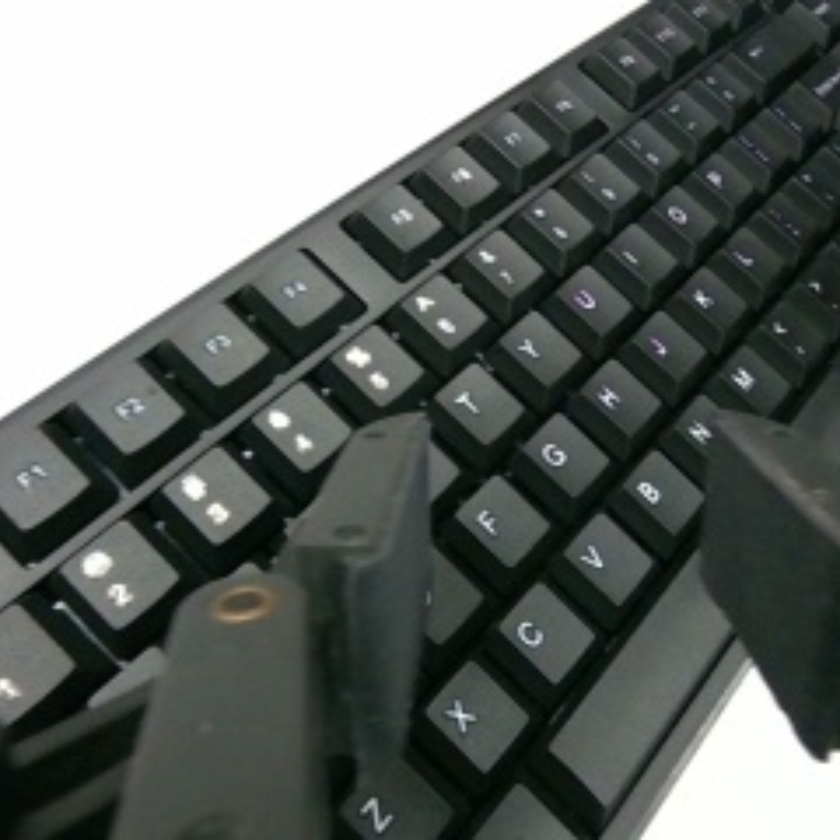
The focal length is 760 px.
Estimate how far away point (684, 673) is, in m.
0.140
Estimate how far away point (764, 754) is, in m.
0.156
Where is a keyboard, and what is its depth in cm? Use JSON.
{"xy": [712, 229], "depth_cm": 18.5}
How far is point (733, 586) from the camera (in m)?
0.096
